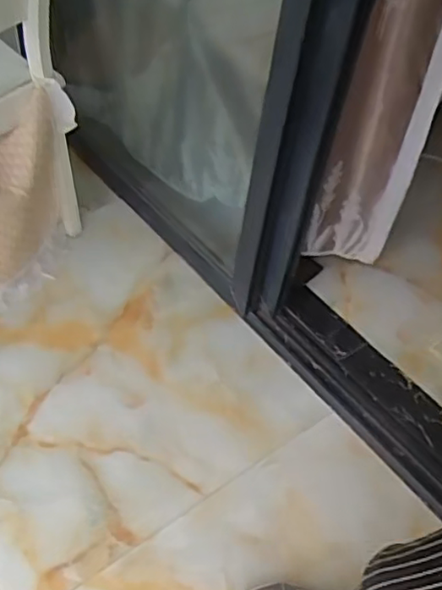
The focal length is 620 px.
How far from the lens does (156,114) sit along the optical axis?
168.2 cm

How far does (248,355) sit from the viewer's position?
1.359 m

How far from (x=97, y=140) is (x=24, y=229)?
43.4 cm

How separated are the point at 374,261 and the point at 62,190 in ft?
2.441

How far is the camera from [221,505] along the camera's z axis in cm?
113.1

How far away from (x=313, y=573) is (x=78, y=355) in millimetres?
640

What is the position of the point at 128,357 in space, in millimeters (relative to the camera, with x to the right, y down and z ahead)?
(-202, 138, 1324)

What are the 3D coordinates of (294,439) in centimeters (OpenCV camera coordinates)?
(14.2, 28.8, 123.1)

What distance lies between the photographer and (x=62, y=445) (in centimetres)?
117.8

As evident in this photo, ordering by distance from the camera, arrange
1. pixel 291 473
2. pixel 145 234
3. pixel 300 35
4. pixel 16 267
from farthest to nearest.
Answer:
pixel 145 234, pixel 16 267, pixel 291 473, pixel 300 35

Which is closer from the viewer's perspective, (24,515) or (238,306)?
(24,515)

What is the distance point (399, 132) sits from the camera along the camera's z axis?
132.7 cm

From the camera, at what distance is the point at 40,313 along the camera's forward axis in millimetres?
1415

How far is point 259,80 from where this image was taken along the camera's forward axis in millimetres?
1407

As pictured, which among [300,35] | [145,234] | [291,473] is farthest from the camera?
[145,234]

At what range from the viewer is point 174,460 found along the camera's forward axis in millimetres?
1174

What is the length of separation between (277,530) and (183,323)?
0.500m

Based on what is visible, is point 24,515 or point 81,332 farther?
point 81,332

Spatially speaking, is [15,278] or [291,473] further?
[15,278]

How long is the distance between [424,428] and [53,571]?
0.766 metres

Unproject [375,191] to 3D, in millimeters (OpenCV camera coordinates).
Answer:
(321, -215, 1391)

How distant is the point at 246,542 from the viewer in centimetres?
109.8

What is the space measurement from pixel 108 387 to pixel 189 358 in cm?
19.2
